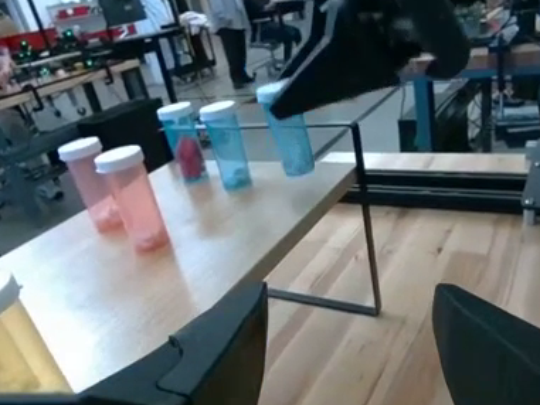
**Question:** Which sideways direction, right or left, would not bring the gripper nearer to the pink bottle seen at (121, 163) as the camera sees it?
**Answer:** Right

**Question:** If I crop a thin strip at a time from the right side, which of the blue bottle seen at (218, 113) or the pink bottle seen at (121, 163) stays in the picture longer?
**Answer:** The pink bottle

